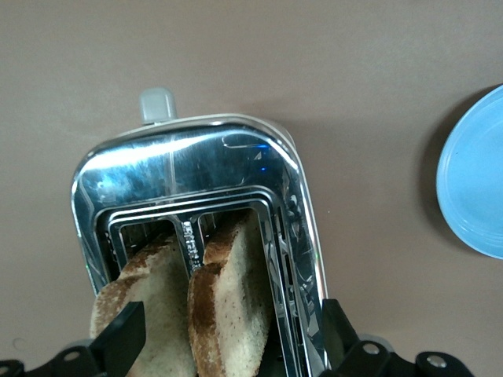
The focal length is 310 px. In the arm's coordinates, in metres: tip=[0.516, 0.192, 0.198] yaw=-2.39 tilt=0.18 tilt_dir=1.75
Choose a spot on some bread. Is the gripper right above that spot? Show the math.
Bread: at (229, 302)
Going straight down, the gripper lands at: (238, 291)
Gap right in the picture ≈ -0.003 m
Gap up in the picture ≈ -0.002 m
Picture right, in the arm's axes = (cos(yaw), sin(yaw)) = (cos(-2.39), sin(-2.39)) = (-0.731, -0.683)
Picture up, in the arm's axes = (-sin(yaw), cos(yaw)) = (0.683, -0.731)
Move = gap right × picture right + gap up × picture up = -0.003 × (-0.731, -0.683) + (-0.002) × (0.683, -0.731) = (0.001, 0.004) m
Goal = tip + move = (0.516, 0.192) + (0.001, 0.004) = (0.517, 0.196) m
Distance to move = √(0.001² + 0.004²) = 0.004 m
Lined up (within 0.02 m)? 0.004 < 0.02, so yes
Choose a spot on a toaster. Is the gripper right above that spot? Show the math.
Toaster: at (168, 176)
Going straight down, the gripper lands at: (238, 291)
Gap right in the picture ≈ -0.040 m
Gap up in the picture ≈ 0.067 m
Picture right, in the arm's axes = (cos(yaw), sin(yaw)) = (cos(-2.39), sin(-2.39)) = (-0.731, -0.683)
Picture up, in the arm's axes = (-sin(yaw), cos(yaw)) = (0.683, -0.731)
Move = gap right × picture right + gap up × picture up = -0.040 × (-0.731, -0.683) + 0.067 × (0.683, -0.731) = (0.075, -0.022) m
Goal = tip + move = (0.516, 0.192) + (0.075, -0.022) = (0.591, 0.170) m
Distance to move = √(0.075² + (-0.022)²) = 0.078 m
Lined up (within 0.02 m)? 0.078 ≥ 0.02, so no
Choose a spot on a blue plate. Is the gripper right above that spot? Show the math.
Blue plate: at (470, 165)
Going straight down, the gripper lands at: (238, 291)
Gap right in the picture ≈ 0.227 m
Gap up in the picture ≈ 0.045 m
Picture right, in the arm's axes = (cos(yaw), sin(yaw)) = (cos(-2.39), sin(-2.39)) = (-0.731, -0.683)
Picture up, in the arm's axes = (-sin(yaw), cos(yaw)) = (0.683, -0.731)
Move = gap right × picture right + gap up × picture up = 0.227 × (-0.731, -0.683) + 0.045 × (0.683, -0.731) = (-0.135, -0.188) m
Goal = tip + move = (0.516, 0.192) + (-0.135, -0.188) = (0.381, 0.004) m
Distance to move = √((-0.135)² + (-0.188)²) = 0.231 m
Lined up (within 0.02 m)? 0.231 ≥ 0.02, so no
